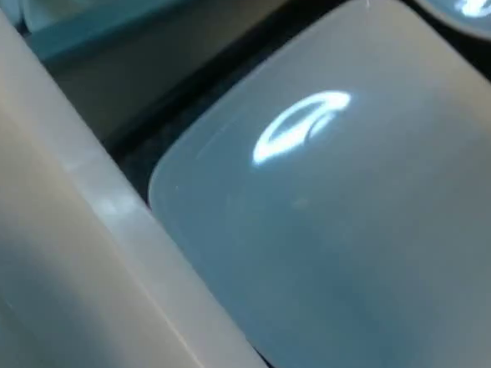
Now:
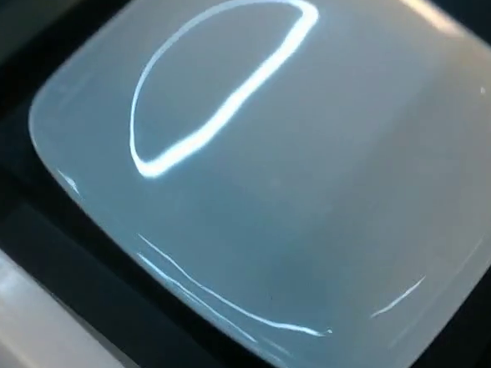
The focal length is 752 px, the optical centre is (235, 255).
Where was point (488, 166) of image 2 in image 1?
out of view
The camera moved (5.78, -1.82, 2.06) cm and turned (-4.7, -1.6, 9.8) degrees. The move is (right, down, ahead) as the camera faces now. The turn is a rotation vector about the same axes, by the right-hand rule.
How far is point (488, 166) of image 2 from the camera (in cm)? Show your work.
Same point in image 1: out of view, so can't triangulate
Estimated depth ≈ 43.7 cm
